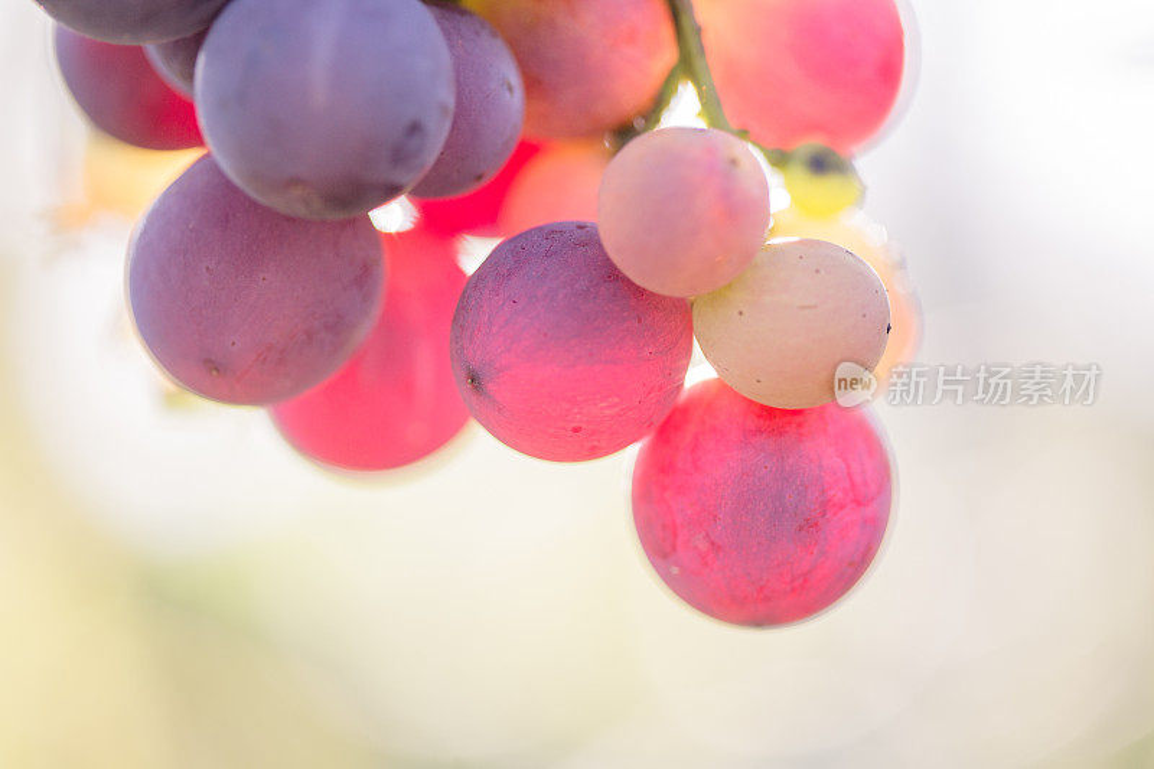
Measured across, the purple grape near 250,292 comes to 17 mm.
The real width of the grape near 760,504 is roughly 19 mm.
